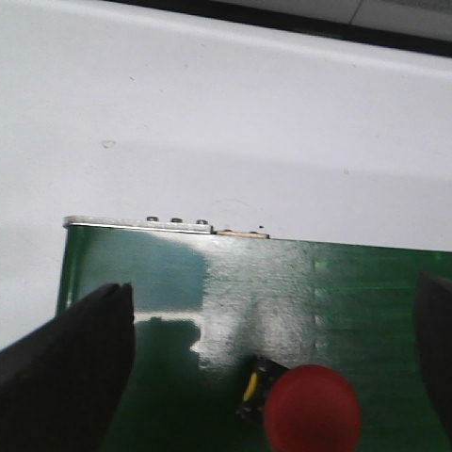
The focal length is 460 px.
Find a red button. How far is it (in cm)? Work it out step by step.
Position in the image: (311, 410)
Opposite edges: (265, 408), (359, 408)
Apparent span = 359 - 265 = 94 px
True span ≈ 3.7 cm
Depth = focal length × true span / apparent span = 460 × 3.7 / 94 = 18.1 cm
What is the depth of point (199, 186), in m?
0.338
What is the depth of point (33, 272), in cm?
30.2
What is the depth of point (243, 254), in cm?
26.4
